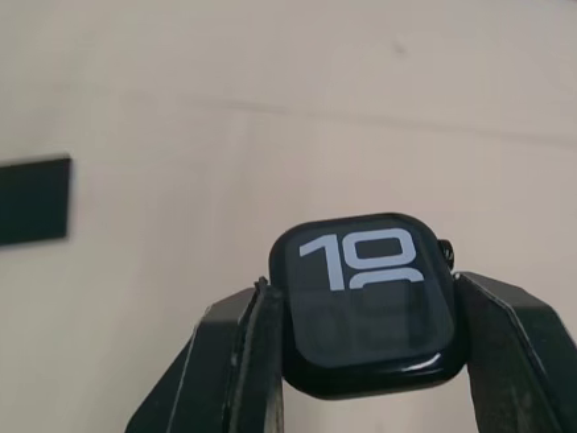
| point (351, 378) distance from lens (cm) | 8.9 |
| distance between point (407, 56) and point (516, 409) (cm) | 26.8 |
| closer to camera (point (40, 246) vs point (516, 409)) | point (516, 409) |
| point (189, 421) / point (309, 316) distance (cm) | 4.0 |
| measured distance point (351, 378) to point (40, 246) (cm) | 17.3 |
